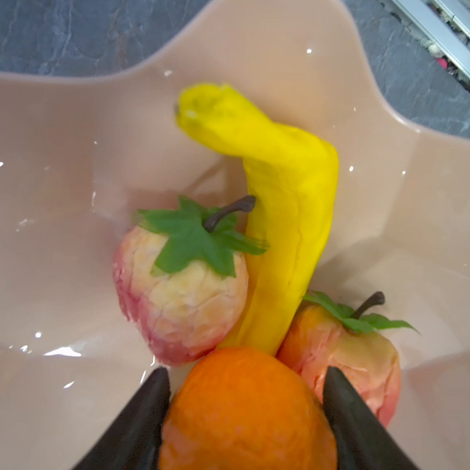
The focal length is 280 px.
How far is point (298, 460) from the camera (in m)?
0.07
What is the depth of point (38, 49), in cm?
12.2
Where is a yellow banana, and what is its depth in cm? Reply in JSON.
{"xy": [288, 212], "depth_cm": 8.6}
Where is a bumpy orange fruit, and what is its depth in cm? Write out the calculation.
Position in the image: (247, 415)
Opposite edges: (167, 414), (323, 414)
Size in the image = 323 − 167 = 156 px
Actual size ≈ 4.4 cm
Depth = focal length × actual size / size in the image = 280 × 4.4 / 156 = 7.9 cm
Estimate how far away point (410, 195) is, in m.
0.11
